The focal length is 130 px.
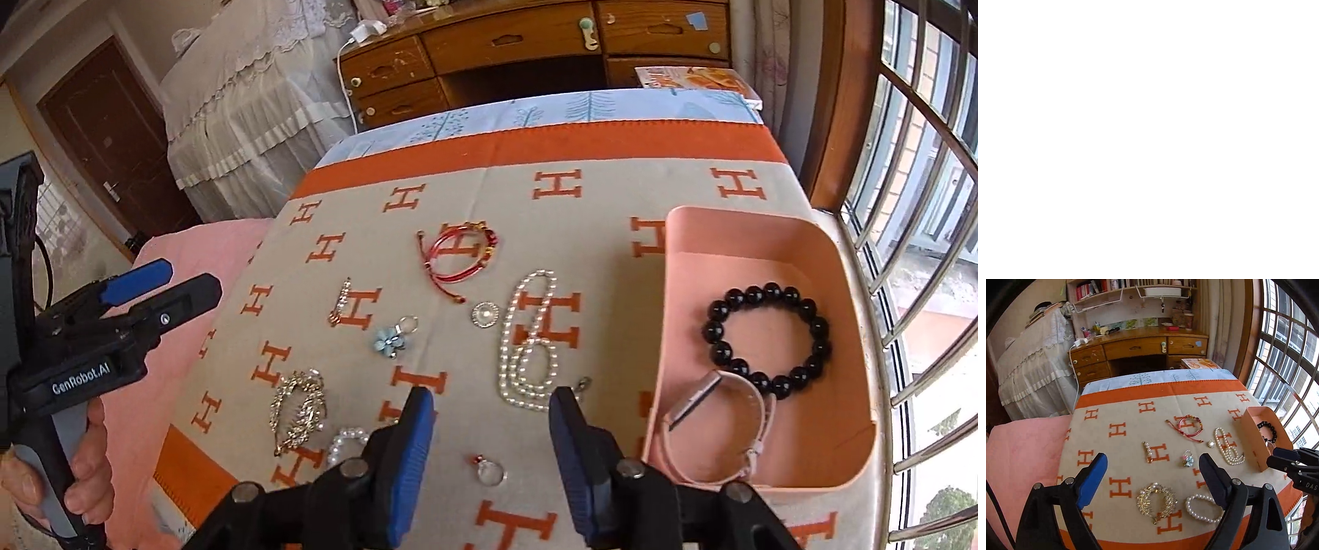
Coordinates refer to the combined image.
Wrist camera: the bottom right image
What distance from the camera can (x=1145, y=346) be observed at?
863 mm

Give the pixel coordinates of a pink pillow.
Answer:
(1021, 452)

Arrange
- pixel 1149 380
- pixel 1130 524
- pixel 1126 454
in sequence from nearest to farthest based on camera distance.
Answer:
pixel 1130 524 → pixel 1126 454 → pixel 1149 380

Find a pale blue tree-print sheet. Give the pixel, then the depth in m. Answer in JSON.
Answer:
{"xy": [1152, 379], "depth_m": 0.473}

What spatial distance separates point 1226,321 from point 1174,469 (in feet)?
3.471

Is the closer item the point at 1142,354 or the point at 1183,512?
the point at 1183,512

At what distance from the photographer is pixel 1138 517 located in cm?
18.6

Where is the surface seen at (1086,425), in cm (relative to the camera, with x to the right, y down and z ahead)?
(-19.2, 1.4, 34.0)

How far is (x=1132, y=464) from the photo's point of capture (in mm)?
260

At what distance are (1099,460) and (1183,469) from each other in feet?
0.629

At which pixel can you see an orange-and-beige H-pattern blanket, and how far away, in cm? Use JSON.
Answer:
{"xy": [1131, 429], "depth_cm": 32.1}

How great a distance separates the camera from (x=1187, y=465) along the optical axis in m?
0.248

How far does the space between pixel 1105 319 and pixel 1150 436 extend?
1.446 meters

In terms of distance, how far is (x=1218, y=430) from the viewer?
29.8 centimetres

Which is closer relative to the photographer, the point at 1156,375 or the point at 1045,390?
the point at 1156,375

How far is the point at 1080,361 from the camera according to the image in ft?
2.913

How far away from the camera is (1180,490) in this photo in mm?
217

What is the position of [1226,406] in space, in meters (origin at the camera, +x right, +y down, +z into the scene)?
(0.235, -0.044, 0.353)

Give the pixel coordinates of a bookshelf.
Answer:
(1131, 285)

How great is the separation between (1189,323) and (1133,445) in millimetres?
1155

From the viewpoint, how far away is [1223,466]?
0.235 meters
